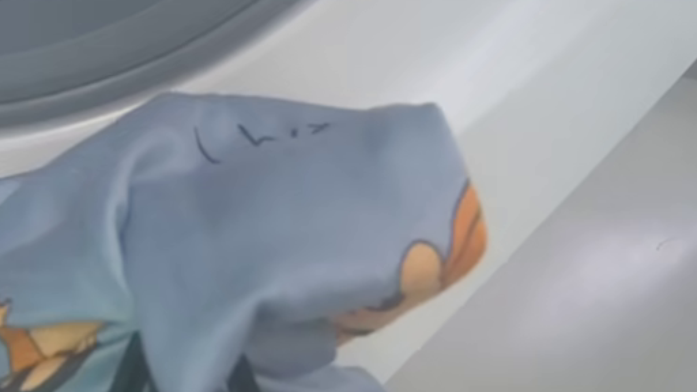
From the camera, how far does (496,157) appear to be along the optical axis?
27.7 cm

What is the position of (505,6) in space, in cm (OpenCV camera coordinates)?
(5.1, -6.3, 23.9)

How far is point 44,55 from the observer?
18.6 centimetres

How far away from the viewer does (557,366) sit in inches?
28.31

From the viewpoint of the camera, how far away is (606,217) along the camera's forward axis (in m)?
0.954

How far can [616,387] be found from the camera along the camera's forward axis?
2.433 feet

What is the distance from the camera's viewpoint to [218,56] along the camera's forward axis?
8.39 inches

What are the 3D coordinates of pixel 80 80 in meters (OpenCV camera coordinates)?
(-0.081, -0.035, 0.195)

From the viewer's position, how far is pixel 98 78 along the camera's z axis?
19.7 cm

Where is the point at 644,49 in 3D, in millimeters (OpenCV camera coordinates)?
(101, -50, 259)

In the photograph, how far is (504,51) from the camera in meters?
0.245

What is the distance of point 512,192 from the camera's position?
0.989ft

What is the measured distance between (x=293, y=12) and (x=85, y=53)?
0.216ft
